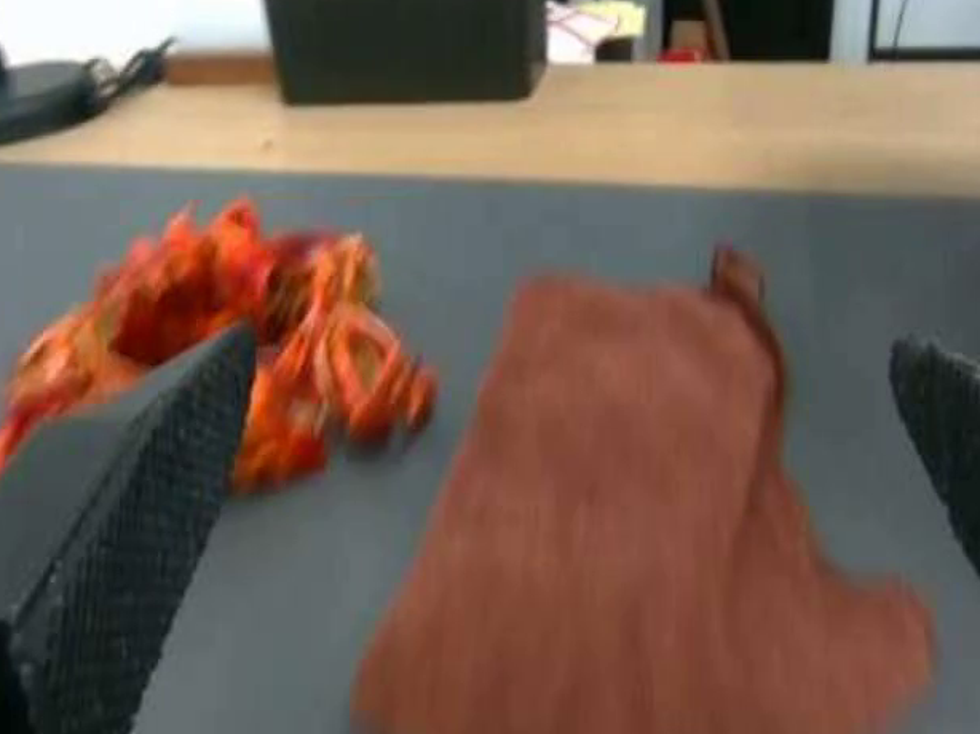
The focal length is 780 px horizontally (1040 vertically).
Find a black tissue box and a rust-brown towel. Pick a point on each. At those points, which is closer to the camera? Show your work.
Black tissue box: at (403, 34), depth ≈ 66.8 cm
Rust-brown towel: at (639, 536), depth ≈ 21.9 cm
Depths: 21.9 < 66.8
Answer: rust-brown towel
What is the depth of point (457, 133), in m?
0.62
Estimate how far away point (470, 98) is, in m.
0.68
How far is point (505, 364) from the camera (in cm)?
32.9
